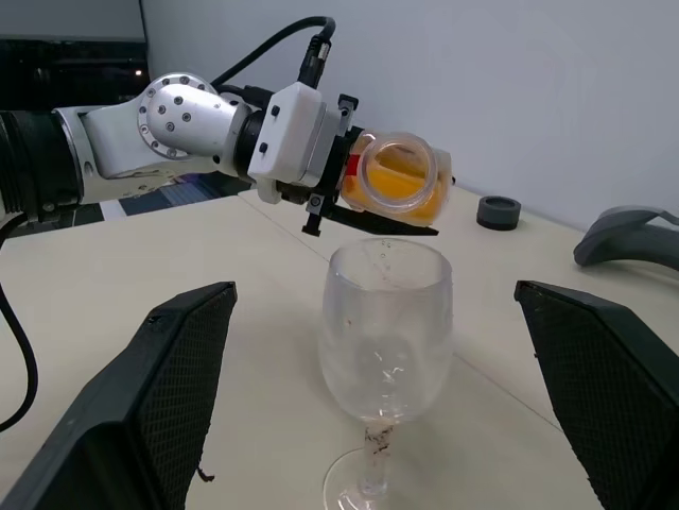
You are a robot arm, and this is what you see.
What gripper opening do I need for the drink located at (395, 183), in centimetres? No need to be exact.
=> roughly 6 centimetres
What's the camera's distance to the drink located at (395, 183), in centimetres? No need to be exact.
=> roughly 23 centimetres
